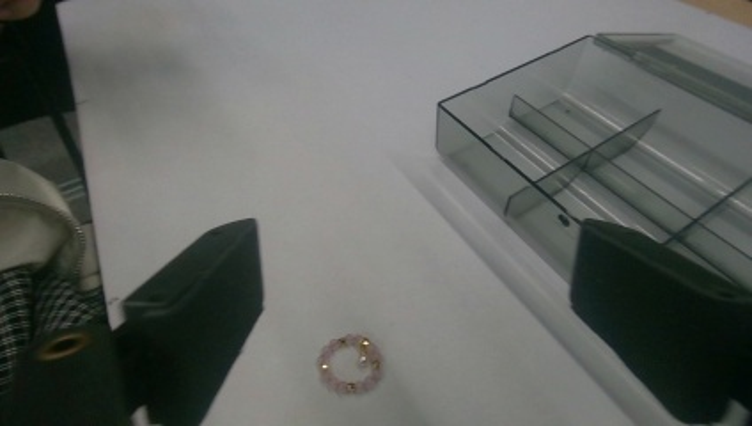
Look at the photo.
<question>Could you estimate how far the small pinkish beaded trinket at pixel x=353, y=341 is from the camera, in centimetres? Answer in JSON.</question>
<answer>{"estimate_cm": 17.8}</answer>
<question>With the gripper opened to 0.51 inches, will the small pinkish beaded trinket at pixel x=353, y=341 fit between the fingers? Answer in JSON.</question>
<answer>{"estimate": false}</answer>
